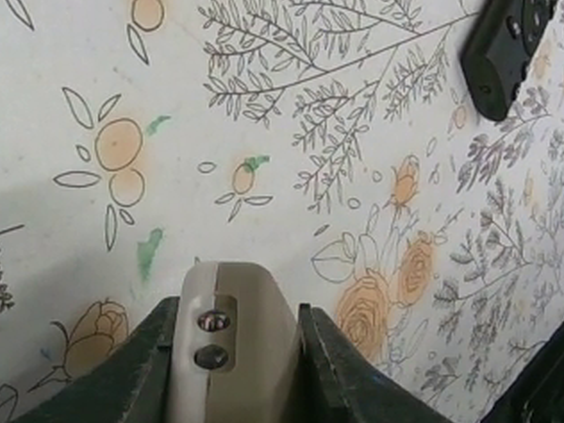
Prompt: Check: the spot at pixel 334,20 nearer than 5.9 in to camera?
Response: Nope

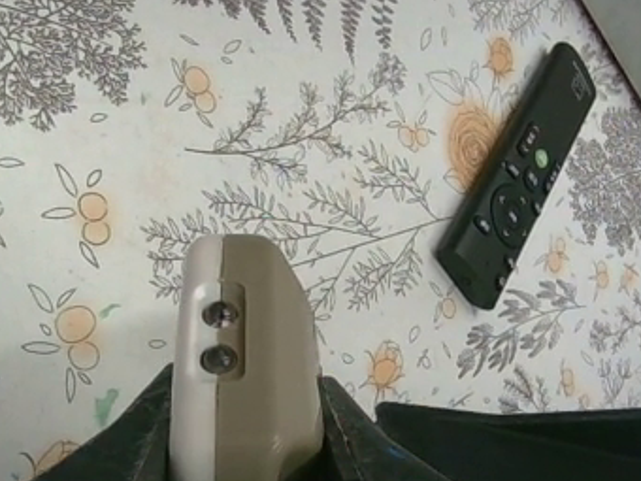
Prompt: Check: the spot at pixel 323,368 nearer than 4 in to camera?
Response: Nope

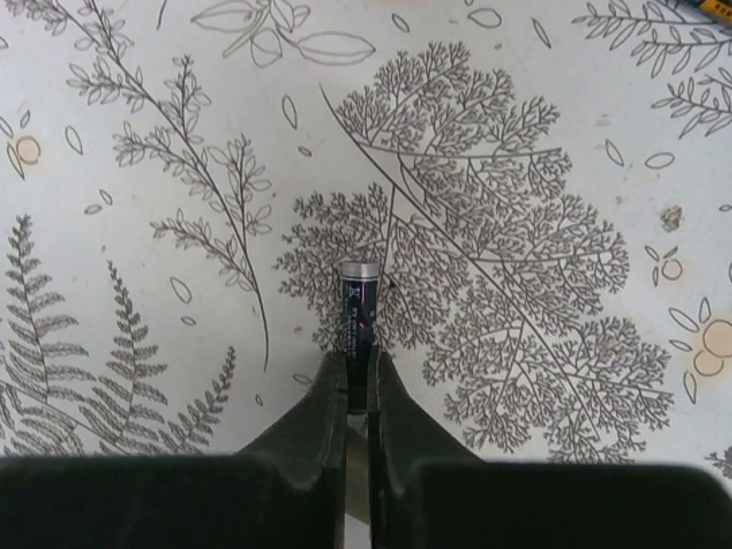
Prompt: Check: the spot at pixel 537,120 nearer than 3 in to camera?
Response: Nope

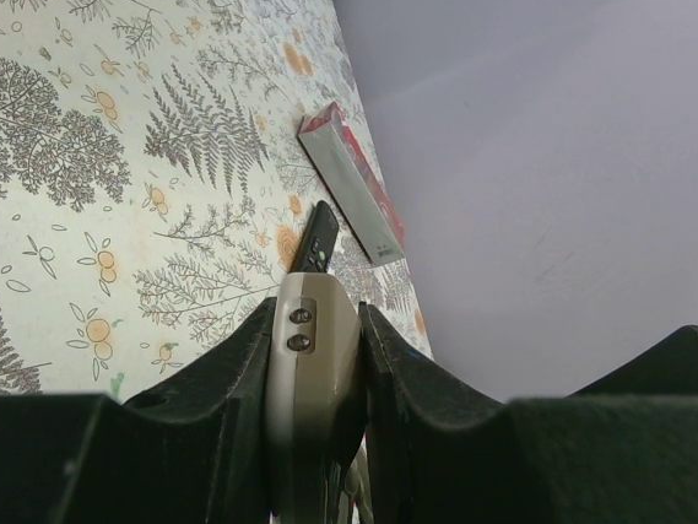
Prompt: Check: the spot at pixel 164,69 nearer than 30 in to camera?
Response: Yep

